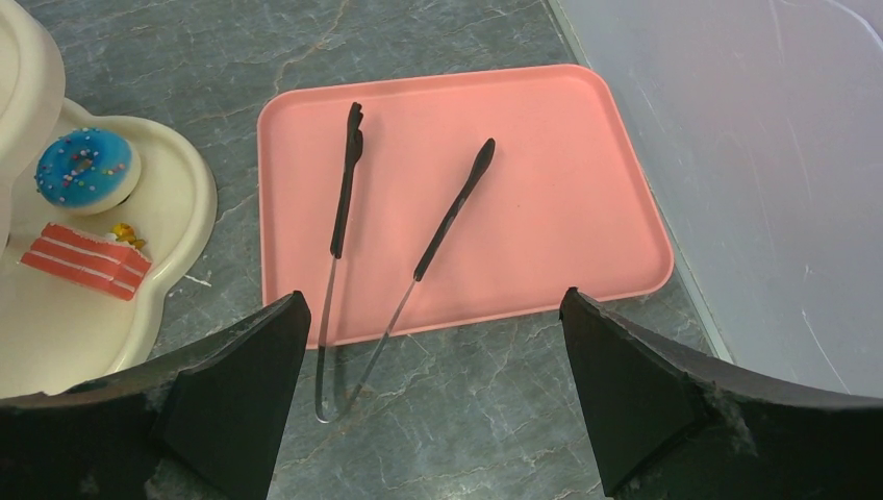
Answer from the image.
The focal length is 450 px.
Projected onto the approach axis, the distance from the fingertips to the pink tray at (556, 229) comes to 0.157 meters.
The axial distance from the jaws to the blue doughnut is 0.172 meters.
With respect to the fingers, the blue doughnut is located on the left.
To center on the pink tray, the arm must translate right.
